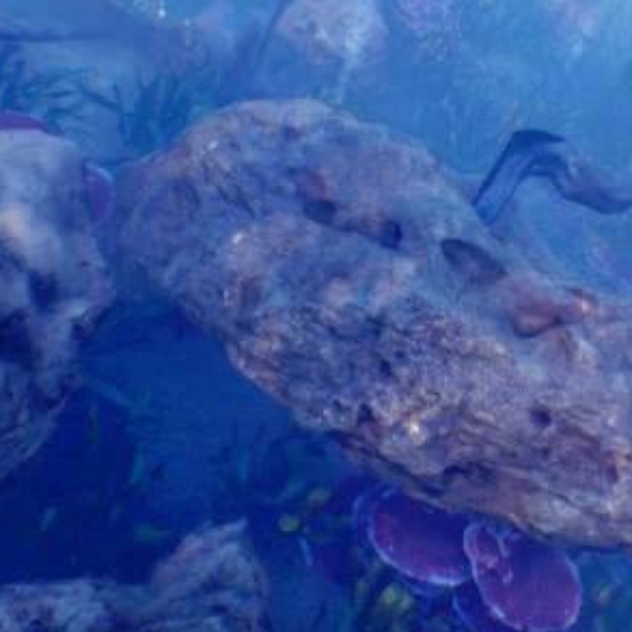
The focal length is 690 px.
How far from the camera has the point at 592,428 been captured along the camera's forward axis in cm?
511

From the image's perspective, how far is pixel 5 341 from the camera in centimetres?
505

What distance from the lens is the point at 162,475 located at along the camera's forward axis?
6.32 meters

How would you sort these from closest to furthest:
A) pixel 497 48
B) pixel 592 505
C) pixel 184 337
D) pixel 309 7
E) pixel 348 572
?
pixel 592 505 < pixel 348 572 < pixel 184 337 < pixel 309 7 < pixel 497 48

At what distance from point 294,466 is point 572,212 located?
7.04 meters

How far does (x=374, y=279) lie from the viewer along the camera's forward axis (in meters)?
5.78

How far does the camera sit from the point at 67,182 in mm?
5298

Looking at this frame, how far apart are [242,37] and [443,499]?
710 centimetres

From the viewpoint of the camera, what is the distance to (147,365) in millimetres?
7022

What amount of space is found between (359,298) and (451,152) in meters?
6.00

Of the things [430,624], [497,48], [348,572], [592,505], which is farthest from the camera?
[497,48]

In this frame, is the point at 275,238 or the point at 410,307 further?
the point at 275,238

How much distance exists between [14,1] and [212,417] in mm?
6099

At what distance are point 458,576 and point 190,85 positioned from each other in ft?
22.3

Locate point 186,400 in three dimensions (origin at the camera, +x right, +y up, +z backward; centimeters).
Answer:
(-111, -71, -699)

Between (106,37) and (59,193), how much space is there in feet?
18.9

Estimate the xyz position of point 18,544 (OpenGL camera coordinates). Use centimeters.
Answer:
(-186, -143, -539)

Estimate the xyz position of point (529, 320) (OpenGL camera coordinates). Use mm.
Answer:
(1757, -31, -5507)

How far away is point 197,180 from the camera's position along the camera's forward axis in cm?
671

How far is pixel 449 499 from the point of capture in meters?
5.70

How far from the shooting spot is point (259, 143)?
654cm

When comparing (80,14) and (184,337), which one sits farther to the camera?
(80,14)
